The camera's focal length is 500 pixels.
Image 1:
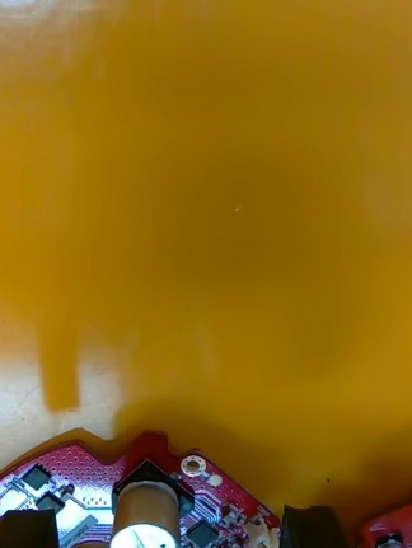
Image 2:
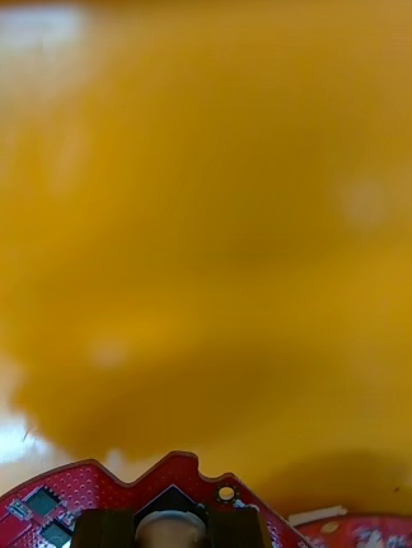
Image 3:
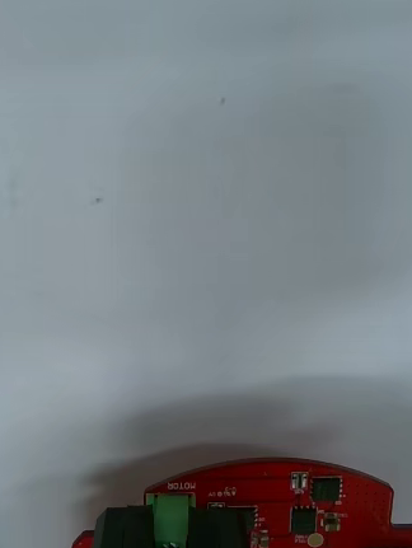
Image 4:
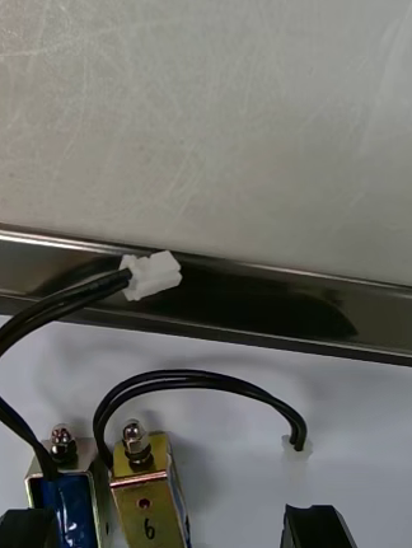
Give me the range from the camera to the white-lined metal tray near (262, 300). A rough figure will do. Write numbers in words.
eight centimetres

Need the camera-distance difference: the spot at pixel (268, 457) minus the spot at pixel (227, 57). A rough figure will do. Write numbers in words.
two centimetres

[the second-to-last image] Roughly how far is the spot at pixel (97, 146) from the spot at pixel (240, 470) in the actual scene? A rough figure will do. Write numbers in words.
eight centimetres

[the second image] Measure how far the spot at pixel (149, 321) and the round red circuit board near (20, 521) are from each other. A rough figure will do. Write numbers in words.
six centimetres

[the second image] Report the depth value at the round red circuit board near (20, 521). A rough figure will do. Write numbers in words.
eleven centimetres

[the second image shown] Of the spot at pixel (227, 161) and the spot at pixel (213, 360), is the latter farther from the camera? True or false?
true

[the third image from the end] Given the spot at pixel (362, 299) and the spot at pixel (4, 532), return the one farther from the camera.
the spot at pixel (362, 299)

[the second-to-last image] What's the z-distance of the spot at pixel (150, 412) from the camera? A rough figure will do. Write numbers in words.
eleven centimetres

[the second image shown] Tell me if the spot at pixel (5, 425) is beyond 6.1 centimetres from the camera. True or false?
true

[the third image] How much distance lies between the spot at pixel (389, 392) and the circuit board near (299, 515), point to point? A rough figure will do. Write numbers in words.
four centimetres

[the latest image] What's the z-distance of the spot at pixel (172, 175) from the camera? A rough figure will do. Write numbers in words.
eleven centimetres

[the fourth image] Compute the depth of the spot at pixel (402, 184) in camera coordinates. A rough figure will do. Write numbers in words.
eleven centimetres

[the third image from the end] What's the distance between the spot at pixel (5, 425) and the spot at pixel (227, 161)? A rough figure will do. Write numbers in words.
ten centimetres

